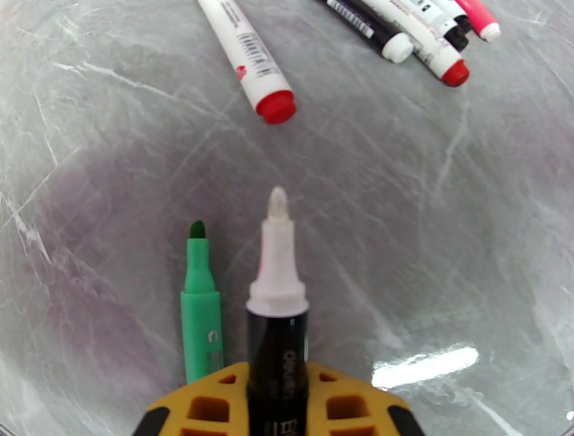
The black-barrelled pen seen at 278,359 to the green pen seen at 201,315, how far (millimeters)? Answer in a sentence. The segment joining the black-barrelled pen seen at 278,359 and the green pen seen at 201,315 has a length of 47 mm.
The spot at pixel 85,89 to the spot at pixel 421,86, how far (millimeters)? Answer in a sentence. The segment joining the spot at pixel 85,89 and the spot at pixel 421,86 has a length of 175 mm.
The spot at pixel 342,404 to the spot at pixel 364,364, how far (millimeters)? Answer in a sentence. The segment joining the spot at pixel 342,404 and the spot at pixel 364,364 has a length of 43 mm.
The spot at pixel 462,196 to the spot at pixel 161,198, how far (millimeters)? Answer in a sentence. The segment joining the spot at pixel 462,196 and the spot at pixel 161,198 has a length of 125 mm.
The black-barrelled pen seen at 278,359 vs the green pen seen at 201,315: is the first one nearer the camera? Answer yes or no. yes
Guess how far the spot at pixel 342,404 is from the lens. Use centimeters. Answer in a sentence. The spot at pixel 342,404 sits 6.7 cm from the camera.
